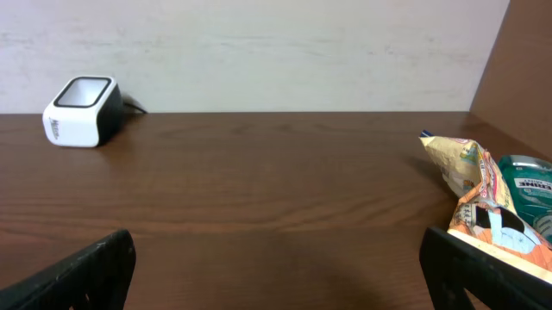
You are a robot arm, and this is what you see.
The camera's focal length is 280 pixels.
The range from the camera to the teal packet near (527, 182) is 364 mm.
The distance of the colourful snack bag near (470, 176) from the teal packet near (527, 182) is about 102 mm.
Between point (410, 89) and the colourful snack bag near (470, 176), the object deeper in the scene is point (410, 89).
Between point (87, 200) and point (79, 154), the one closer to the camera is point (87, 200).
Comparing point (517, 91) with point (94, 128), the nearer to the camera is point (94, 128).
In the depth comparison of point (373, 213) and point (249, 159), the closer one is point (373, 213).
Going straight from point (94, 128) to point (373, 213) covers 441 mm.
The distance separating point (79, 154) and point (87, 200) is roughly 133 mm.
